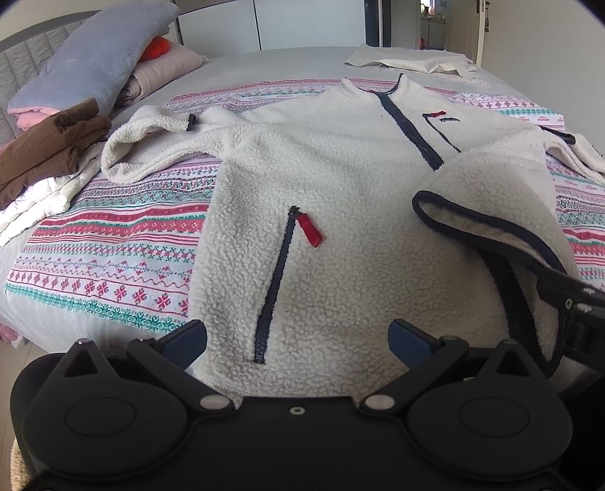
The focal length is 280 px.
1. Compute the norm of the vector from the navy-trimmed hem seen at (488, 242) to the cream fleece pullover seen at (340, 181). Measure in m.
0.16 metres.
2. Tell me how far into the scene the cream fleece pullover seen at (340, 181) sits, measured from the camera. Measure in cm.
28 centimetres.
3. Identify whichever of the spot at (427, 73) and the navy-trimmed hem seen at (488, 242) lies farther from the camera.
The spot at (427, 73).
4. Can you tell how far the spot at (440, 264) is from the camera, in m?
0.21 metres.
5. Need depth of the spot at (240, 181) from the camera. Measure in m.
0.29 metres.
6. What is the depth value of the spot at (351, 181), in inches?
11 inches.
